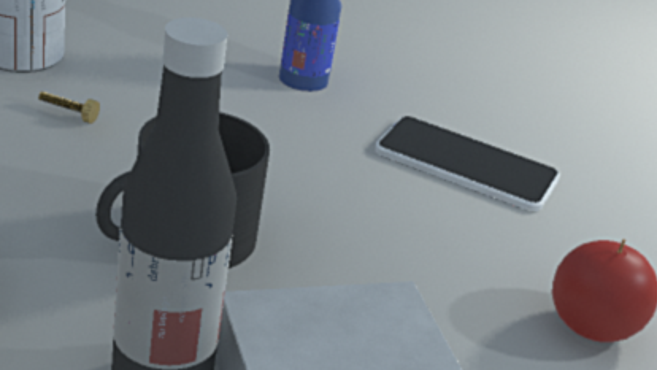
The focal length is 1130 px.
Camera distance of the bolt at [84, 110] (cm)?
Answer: 90 cm
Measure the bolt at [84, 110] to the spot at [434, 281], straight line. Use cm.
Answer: 31 cm
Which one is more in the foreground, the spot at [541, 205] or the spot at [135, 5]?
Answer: The spot at [541, 205]
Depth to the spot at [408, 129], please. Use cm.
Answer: 97 cm
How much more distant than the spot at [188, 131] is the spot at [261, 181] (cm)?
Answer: 20 cm
